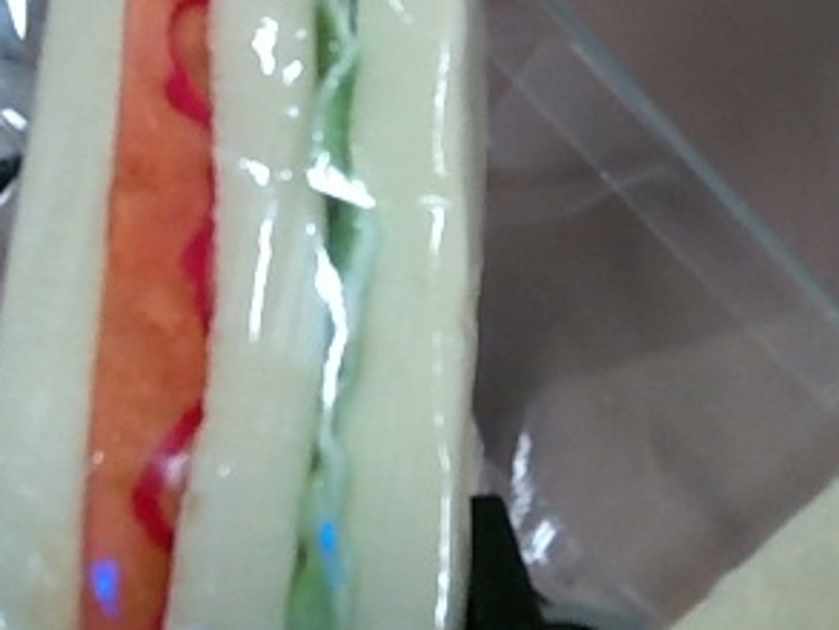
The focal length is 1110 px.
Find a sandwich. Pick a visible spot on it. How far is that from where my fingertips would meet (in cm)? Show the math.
Where the fingertips would meet: pixel (272, 538), depth ≈ 15.5 cm
Sandwich: pixel (210, 602), depth ≈ 10.5 cm
Ahead = object depth − fingertip depth = 10.5 − 15.5 = -5.0 cm
Right of the fingertips ≈ -0.3 cm
Down from the fingertips ≈ -1.1 cm
Distance = √(ahead² + right² + down²) = √((-5.0)² + (-0.3)² + (-1.1)²) = 5.1 cm
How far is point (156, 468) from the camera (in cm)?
11.1
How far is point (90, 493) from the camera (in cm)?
11.2
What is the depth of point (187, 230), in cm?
12.0
